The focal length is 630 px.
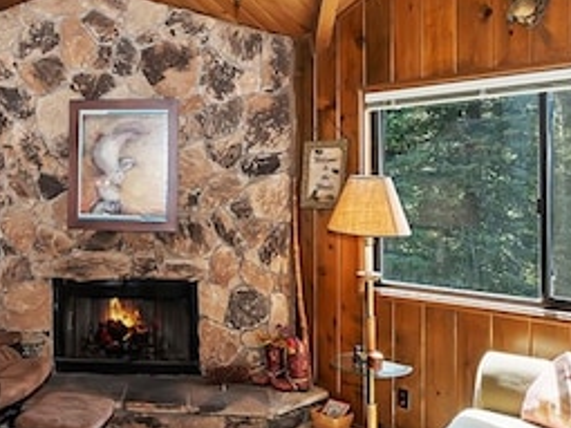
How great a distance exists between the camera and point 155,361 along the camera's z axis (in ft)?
14.4

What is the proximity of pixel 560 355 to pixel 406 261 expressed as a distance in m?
0.98

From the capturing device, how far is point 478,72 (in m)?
3.89

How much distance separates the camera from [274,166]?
442 centimetres

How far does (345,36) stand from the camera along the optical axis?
4328 millimetres

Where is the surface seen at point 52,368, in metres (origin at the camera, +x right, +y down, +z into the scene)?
(-1.61, 1.08, 4.23)

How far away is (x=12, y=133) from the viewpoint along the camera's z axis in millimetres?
4129

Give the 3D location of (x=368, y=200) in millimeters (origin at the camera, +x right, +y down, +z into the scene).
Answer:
(408, -87, 3729)

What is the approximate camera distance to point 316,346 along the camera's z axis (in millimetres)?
4549

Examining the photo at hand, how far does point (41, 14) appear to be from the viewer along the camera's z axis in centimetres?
412

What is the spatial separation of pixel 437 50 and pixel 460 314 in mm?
1527

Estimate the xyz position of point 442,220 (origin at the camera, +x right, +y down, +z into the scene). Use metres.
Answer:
(0.88, 0.02, 4.23)

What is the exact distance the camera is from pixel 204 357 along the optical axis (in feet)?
14.5

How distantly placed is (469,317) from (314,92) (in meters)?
1.66

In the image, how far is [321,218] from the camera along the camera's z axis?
176 inches

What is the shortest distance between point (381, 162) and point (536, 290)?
111 centimetres

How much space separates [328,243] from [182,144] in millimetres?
1171

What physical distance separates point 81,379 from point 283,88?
2.41 m
